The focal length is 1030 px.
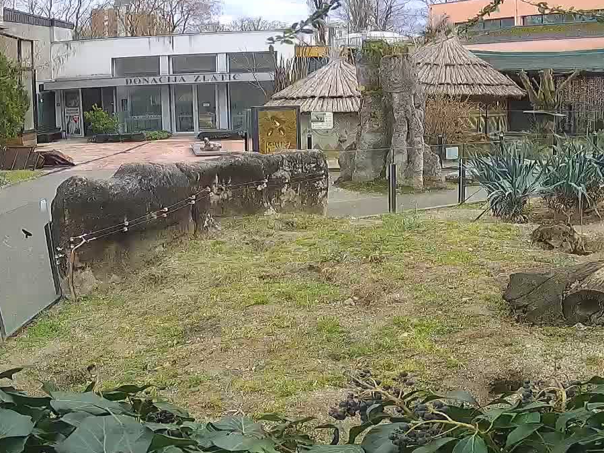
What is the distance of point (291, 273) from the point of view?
27.4 ft

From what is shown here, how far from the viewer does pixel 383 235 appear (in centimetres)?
994

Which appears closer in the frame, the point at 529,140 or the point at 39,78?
the point at 529,140

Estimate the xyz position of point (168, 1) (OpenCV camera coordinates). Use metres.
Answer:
(-6.49, -11.03, 50.48)

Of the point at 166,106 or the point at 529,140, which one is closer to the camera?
the point at 529,140

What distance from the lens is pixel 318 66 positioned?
95.1 ft

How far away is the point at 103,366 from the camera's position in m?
6.12

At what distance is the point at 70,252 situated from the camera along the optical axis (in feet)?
27.7

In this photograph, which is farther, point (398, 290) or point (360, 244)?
point (360, 244)

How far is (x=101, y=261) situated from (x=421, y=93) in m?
10.7

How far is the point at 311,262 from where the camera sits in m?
8.71

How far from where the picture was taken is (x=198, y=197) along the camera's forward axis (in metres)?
10.6

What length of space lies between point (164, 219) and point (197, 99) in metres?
29.2

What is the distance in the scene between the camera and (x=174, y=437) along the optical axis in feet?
5.49

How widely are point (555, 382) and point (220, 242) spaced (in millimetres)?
5255

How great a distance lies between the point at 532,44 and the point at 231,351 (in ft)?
89.7

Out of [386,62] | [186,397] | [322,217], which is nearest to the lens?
[186,397]

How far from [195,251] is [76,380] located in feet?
13.0

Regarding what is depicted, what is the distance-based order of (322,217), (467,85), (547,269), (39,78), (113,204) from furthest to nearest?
(39,78), (467,85), (322,217), (113,204), (547,269)

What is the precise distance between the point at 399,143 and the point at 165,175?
27.4 ft

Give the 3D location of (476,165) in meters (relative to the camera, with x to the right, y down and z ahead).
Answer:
(2.23, -0.78, 13.03)

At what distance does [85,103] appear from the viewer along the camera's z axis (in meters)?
39.3

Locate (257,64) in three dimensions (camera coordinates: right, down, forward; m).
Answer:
(-1.59, -5.84, 37.21)
